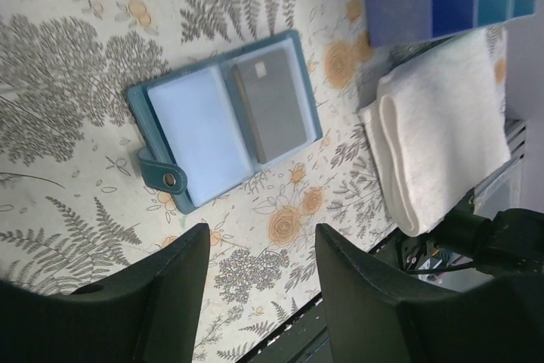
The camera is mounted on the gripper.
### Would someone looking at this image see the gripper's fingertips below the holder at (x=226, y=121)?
yes

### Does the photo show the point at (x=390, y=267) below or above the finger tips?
below

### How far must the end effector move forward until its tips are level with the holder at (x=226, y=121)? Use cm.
12.3 centimeters

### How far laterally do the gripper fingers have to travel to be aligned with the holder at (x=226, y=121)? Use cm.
left 3.1 centimeters

